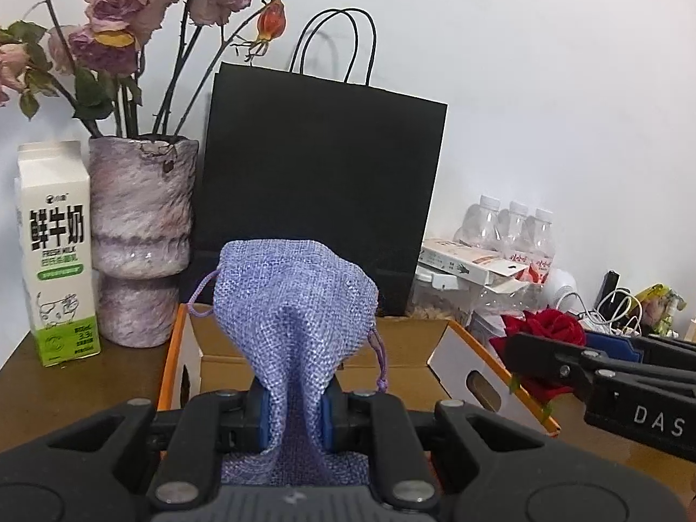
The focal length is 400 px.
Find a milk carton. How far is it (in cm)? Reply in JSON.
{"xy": [53, 202], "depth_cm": 33.1}
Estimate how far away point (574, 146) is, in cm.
56.3
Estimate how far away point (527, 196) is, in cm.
58.4
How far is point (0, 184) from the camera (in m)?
0.451
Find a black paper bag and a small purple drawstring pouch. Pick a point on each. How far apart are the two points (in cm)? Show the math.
Black paper bag: at (305, 158), depth ≈ 40.7 cm
Small purple drawstring pouch: at (296, 306), depth ≈ 12.5 cm
Offset in the image plane ≈ 13.2 cm
Depth offset = 40.7 - 12.5 = 28.2 cm
Total distance = sqrt(offset in the image plane^2 + depth offset^2) = sqrt(13.2^2 + 28.2^2) = 31.1 cm
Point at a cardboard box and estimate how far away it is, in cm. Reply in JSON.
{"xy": [428, 353], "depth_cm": 49.5}
